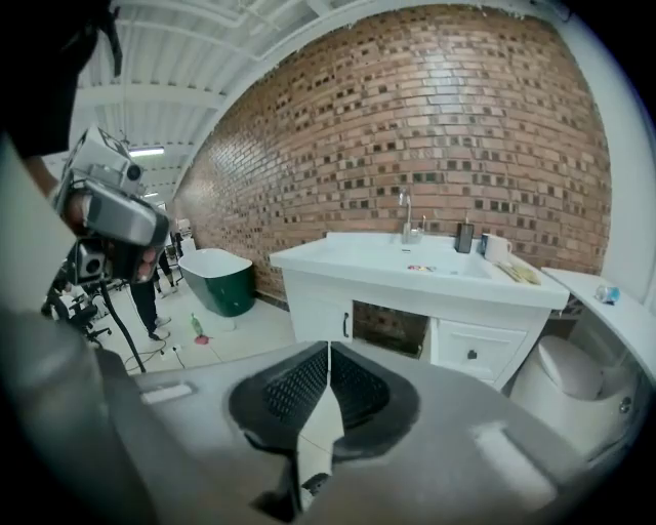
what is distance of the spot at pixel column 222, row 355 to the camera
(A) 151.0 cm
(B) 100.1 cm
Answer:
B
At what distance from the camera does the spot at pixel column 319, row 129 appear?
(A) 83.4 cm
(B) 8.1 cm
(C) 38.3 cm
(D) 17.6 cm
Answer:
A
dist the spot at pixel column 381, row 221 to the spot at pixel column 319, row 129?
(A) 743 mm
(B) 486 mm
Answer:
A
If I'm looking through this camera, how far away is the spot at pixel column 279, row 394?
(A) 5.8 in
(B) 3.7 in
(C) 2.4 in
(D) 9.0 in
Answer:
C
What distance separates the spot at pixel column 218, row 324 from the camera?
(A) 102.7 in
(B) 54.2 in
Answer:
B
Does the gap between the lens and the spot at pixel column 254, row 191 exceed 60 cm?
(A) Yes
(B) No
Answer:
A
